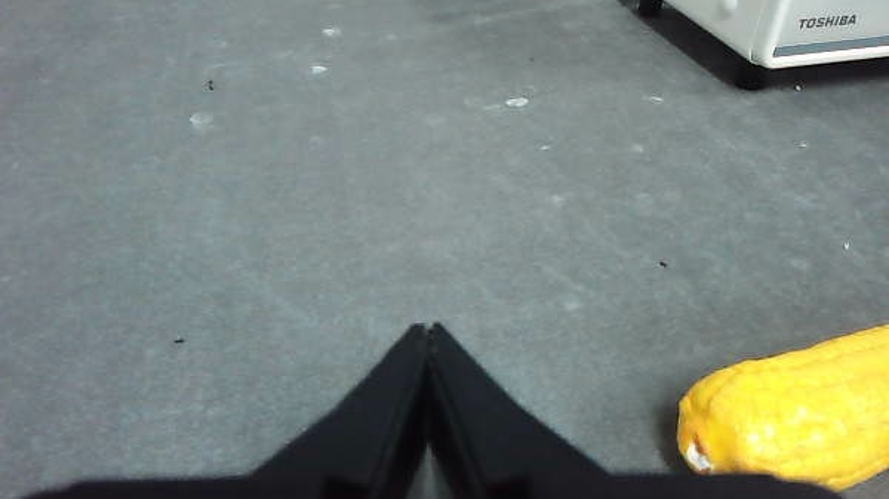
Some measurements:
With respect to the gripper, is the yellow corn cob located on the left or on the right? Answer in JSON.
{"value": "right"}
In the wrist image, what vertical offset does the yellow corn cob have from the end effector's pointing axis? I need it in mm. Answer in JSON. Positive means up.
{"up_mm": -56}
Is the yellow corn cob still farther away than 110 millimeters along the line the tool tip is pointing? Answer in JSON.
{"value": false}
